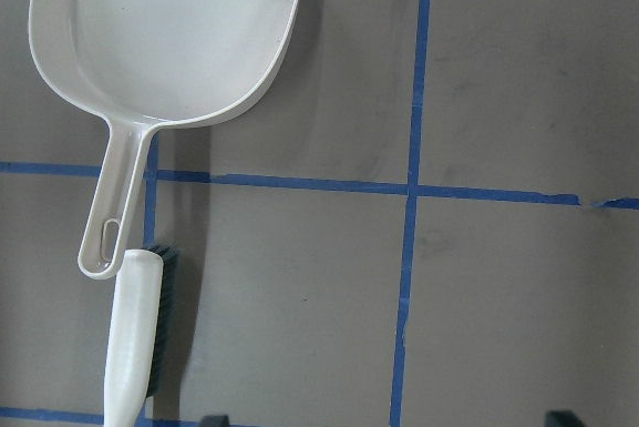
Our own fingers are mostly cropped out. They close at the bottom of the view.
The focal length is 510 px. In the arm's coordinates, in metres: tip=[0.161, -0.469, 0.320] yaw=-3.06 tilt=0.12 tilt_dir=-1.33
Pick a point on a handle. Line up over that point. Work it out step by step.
Handle: at (112, 213)
Where the gripper would land: (369, 307)
Offset right in the picture ≈ -0.206 m
Offset up in the picture ≈ 0.087 m
Picture right, in the arm's axes = (cos(yaw), sin(yaw)) = (cos(-3.06), sin(-3.06)) = (-0.997, -0.082)
Picture up, in the arm's axes = (-sin(yaw), cos(yaw)) = (0.082, -0.997)
Move = offset right × picture right + offset up × picture up = -0.206 × (-0.997, -0.082) + 0.087 × (0.082, -0.997) = (0.213, -0.070) m
New position = tip + move = (0.161, -0.469) + (0.213, -0.070) = (0.374, -0.539) m
Distance to move = √(0.213² + (-0.070)²) = 0.224 m
Lined up before the move (within 0.02 m)? 0.224 ≥ 0.02, so no
